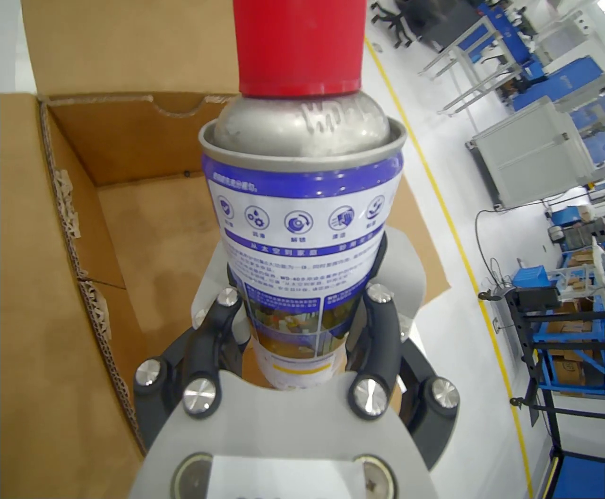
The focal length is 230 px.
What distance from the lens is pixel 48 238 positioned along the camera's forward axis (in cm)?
14.6

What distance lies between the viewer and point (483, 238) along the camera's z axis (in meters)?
2.241

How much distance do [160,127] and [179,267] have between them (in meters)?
0.179

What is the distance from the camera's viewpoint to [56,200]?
15.7cm

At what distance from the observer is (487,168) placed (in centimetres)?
279.2

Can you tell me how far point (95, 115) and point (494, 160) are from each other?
12.024 ft

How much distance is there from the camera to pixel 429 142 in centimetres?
223.1

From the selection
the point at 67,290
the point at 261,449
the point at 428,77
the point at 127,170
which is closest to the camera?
the point at 261,449

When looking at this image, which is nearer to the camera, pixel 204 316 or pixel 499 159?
pixel 204 316

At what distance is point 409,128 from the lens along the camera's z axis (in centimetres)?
211.9

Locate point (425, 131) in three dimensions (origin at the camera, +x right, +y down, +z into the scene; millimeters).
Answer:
(1430, -1199, 2256)

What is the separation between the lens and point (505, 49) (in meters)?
1.971

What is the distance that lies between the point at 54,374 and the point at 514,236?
401.4cm

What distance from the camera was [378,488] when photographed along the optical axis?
0.146 ft

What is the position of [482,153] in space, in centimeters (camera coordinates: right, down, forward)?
(241.6, -115.4, 260.8)

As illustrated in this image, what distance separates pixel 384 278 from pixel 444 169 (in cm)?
276.9

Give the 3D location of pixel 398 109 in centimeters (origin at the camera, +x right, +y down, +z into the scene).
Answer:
(106.8, -134.0, 211.6)

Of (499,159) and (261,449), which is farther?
(499,159)

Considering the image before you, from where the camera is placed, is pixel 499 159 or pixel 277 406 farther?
pixel 499 159

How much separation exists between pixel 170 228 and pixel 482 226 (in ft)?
9.902

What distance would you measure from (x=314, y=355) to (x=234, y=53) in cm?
30.3

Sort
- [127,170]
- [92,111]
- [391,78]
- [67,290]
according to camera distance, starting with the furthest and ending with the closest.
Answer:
[391,78]
[127,170]
[92,111]
[67,290]

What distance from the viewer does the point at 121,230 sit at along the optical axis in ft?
0.979
